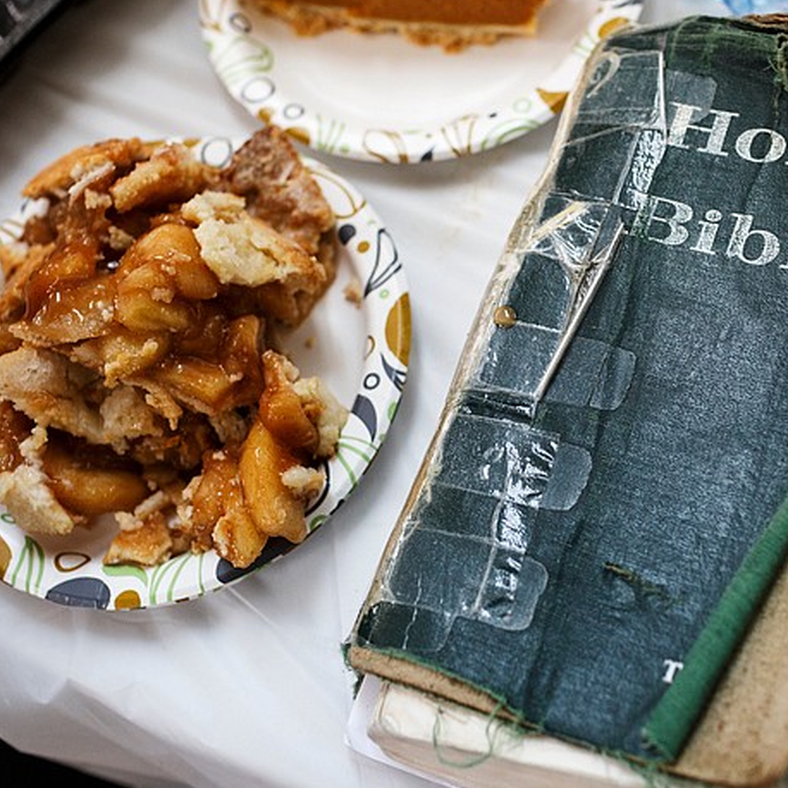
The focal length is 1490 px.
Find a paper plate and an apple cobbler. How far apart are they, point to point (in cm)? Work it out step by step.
Paper plate: pixel (313, 346), depth ≈ 50.2 cm
Apple cobbler: pixel (159, 351), depth ≈ 45.4 cm
Gap in the image plane ≈ 4.0 cm
Depth gap = 50.2 − 45.4 = 4.8 cm
Distance = √(gap in the image plane² + depth gap²) = √(4.0² + 4.8²) = 6.2 cm
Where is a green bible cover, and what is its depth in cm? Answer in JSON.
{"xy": [687, 353], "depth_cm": 39.9}
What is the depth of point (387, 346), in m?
0.481
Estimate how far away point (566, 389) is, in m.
0.402
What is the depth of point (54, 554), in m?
0.470
